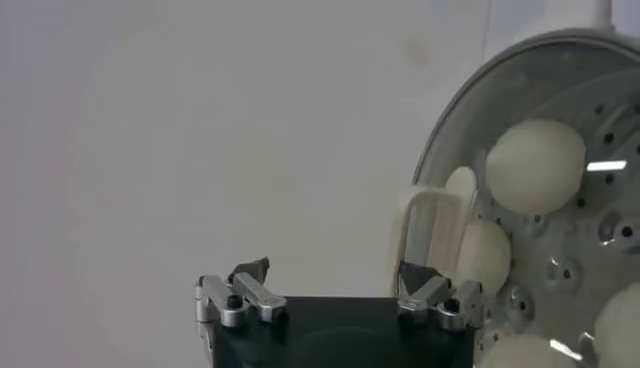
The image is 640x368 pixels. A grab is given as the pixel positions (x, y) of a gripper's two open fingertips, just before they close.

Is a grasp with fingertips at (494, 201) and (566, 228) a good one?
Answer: No

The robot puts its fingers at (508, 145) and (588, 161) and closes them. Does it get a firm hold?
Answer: Yes

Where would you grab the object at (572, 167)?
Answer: [[518, 217], [558, 115]]

